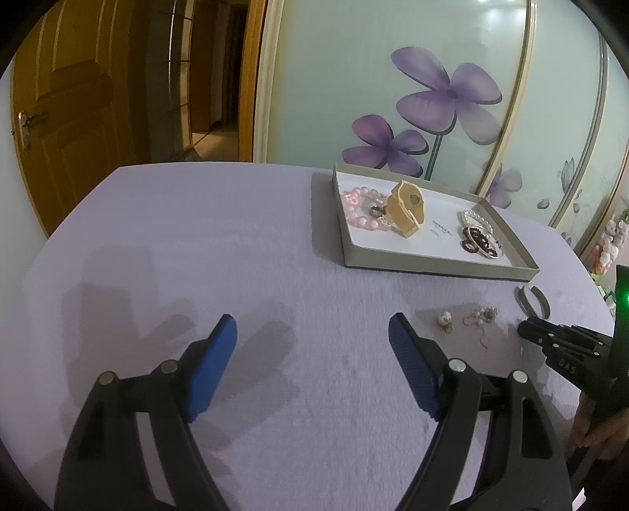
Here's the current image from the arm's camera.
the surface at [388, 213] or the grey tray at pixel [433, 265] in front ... the grey tray at pixel [433, 265]
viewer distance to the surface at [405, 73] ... 19.5 in
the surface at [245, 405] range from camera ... 4.9 in
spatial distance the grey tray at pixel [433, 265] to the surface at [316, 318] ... 5.0 in
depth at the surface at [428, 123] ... 23.6 in
